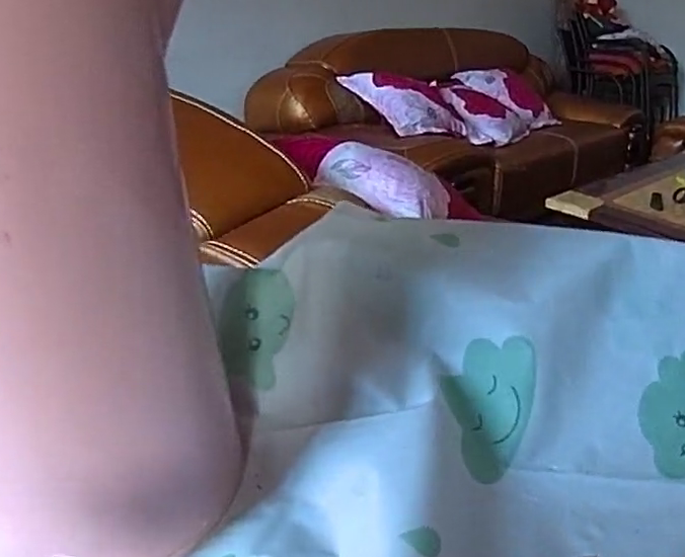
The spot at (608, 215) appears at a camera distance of one hundred fifty-six centimetres.
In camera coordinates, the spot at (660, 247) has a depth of twenty-eight centimetres.
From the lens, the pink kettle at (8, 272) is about sixteen centimetres away.
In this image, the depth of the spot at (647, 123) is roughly three hundred fifty-one centimetres.
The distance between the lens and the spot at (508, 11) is three hundred seventy-one centimetres.
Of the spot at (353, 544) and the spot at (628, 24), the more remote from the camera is the spot at (628, 24).
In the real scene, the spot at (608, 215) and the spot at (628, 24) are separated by three hundred twenty centimetres, point to point.
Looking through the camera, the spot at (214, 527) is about twenty-two centimetres away.
